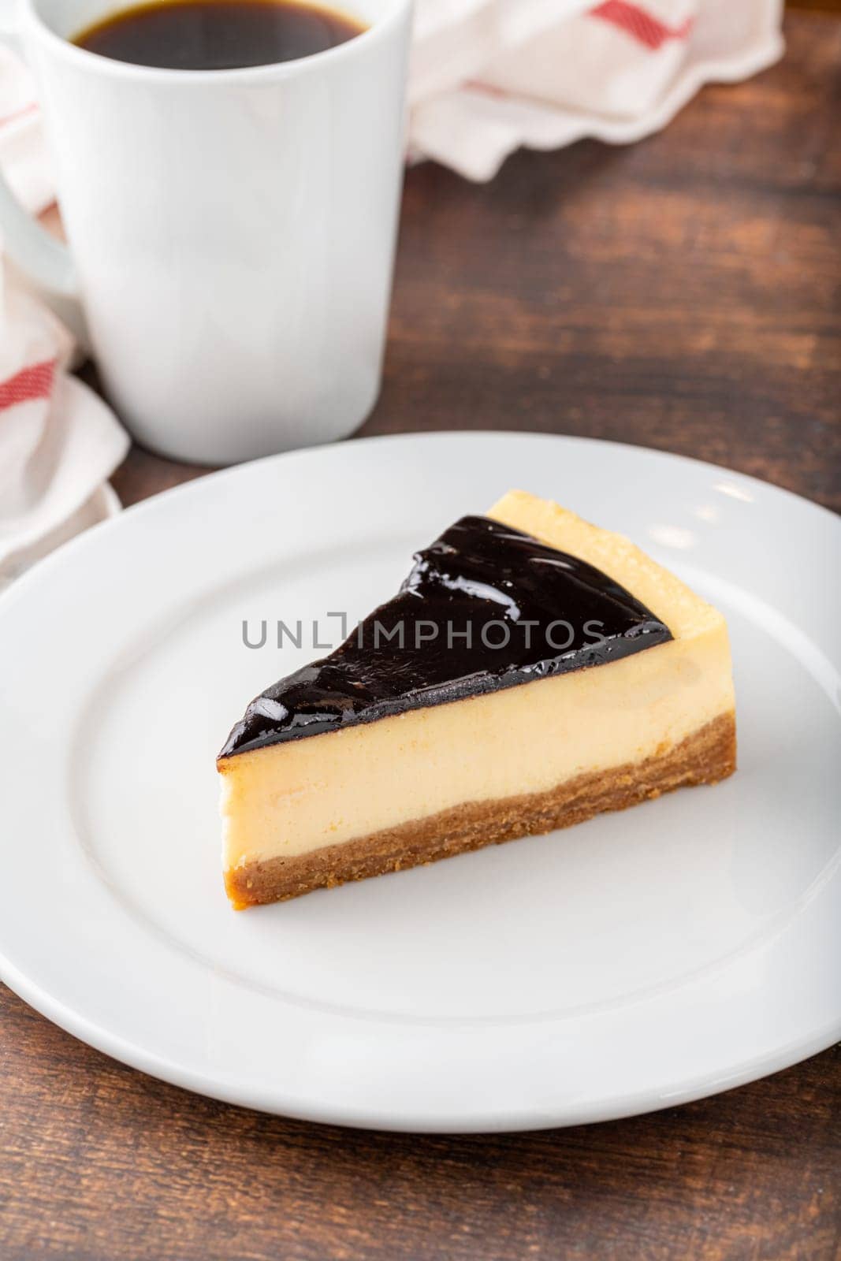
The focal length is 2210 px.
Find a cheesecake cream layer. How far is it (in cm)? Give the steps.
Position in the image: (492, 723)
Edges: (227, 840), (723, 621)
Apparent span = √((723 − 227)² + (840 − 621)²) = 542 px
Actual span ≈ 11.4 cm
Distance = focal length × actual span ÷ apparent span = 2210 × 11.4 ÷ 542 = 46.5 cm
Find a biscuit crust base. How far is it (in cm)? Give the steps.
Position in the image: (489, 821)
Edges: (228, 897), (735, 749)
Apparent span = √((735 − 228)² + (897 − 749)²) = 528 px
Actual span ≈ 11.2 cm
Distance = focal length × actual span ÷ apparent span = 2210 × 11.2 ÷ 528 = 46.9 cm
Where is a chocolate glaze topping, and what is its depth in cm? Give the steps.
Position in the image: (458, 634)
Edges: (220, 756), (613, 582)
Apparent span = √((613 − 220)² + (756 − 582)²) = 430 px
Actual span ≈ 8.9 cm
Distance = focal length × actual span ÷ apparent span = 2210 × 8.9 ÷ 430 = 45.7 cm
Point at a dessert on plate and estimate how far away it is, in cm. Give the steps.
Position in the image: (478, 706)
Edges: (225, 823), (712, 608)
Apparent span = √((712 − 225)² + (823 − 608)²) = 532 px
Actual span ≈ 11.2 cm
Distance = focal length × actual span ÷ apparent span = 2210 × 11.2 ÷ 532 = 46.5 cm
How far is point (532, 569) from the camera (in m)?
0.47
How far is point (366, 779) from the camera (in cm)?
45.9
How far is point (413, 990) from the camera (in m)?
0.43
